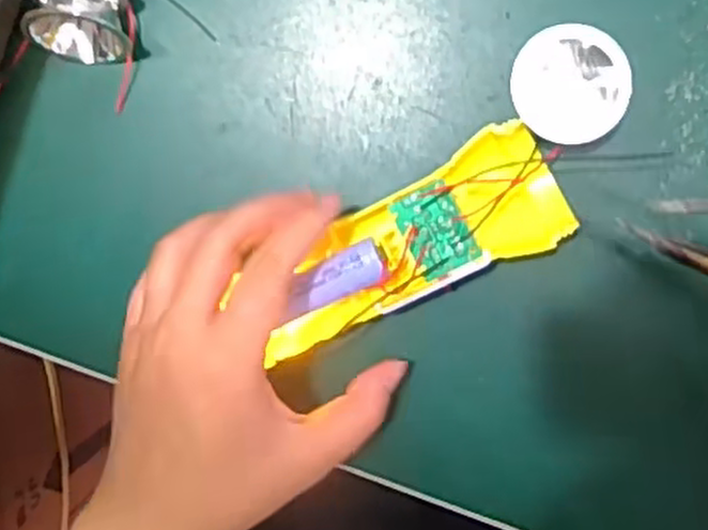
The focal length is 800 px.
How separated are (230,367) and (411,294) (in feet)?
0.265

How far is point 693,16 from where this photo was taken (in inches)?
12.86

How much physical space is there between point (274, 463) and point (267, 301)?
63 mm

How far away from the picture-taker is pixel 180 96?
0.360 m

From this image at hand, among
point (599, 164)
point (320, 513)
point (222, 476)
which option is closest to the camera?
point (222, 476)

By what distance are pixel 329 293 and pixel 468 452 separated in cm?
9.5

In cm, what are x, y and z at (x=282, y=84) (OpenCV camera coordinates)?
(-3.2, -8.1, 35.2)

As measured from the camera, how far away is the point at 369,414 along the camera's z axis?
330 mm

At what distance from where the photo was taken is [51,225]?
0.374 meters

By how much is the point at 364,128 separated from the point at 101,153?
0.123 metres

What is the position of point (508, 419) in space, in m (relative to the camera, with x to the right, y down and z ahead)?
(0.066, 0.064, 0.353)

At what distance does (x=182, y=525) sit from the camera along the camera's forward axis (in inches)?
12.24

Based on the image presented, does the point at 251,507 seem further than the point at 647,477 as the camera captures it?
No

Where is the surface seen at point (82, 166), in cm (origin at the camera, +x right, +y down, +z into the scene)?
(-12.6, -4.7, 36.9)

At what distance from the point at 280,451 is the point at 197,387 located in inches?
1.73

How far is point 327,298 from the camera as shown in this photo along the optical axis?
0.326 metres

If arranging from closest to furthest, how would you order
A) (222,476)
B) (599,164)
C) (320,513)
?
(222,476), (599,164), (320,513)

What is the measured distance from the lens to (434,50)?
34.3 centimetres

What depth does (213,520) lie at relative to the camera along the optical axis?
31.3 cm

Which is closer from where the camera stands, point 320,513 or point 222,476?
point 222,476

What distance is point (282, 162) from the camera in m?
0.356

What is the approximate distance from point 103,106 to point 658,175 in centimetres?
24.5

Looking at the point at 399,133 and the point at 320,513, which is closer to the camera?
the point at 399,133
